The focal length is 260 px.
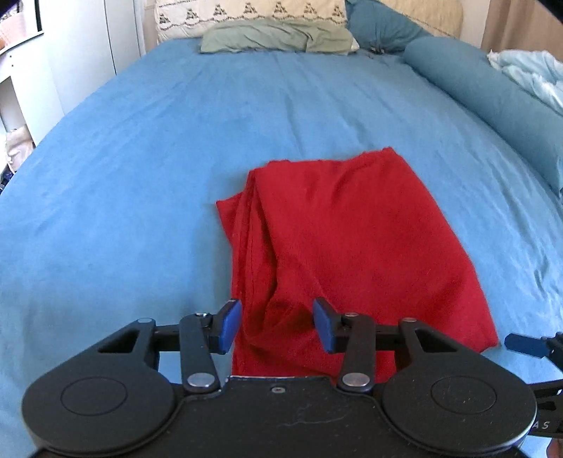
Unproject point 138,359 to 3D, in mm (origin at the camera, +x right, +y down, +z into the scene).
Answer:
(-42, 35, 65)

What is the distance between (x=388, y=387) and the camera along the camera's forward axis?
0.182 ft

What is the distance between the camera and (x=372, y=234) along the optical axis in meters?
0.21

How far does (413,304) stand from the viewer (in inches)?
6.63

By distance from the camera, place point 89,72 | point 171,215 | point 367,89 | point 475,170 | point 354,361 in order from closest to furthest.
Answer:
point 354,361 < point 171,215 < point 475,170 < point 367,89 < point 89,72

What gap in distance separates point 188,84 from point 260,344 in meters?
0.63

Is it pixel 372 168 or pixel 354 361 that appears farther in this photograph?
pixel 372 168

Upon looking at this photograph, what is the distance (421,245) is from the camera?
0.20 meters

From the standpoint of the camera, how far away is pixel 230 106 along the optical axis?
17.27 inches

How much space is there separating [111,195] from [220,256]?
17.8cm

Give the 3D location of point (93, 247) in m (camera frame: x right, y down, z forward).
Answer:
(-0.196, 0.003, 0.227)

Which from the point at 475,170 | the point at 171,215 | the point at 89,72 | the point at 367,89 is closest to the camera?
the point at 171,215

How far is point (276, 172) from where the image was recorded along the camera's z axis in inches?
10.18

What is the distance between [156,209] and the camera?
10.43 inches

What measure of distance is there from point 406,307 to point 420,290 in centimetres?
1.9

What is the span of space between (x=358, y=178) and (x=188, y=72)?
0.66m

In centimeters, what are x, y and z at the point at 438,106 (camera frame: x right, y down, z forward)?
(43.9, -37.6, 54.1)

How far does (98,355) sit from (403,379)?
0.289 ft

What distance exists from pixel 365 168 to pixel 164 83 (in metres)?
0.59

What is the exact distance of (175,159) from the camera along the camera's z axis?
32.5cm

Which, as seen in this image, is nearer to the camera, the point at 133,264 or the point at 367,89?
the point at 133,264

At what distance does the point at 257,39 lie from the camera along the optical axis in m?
0.79

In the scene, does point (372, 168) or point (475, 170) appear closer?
point (372, 168)
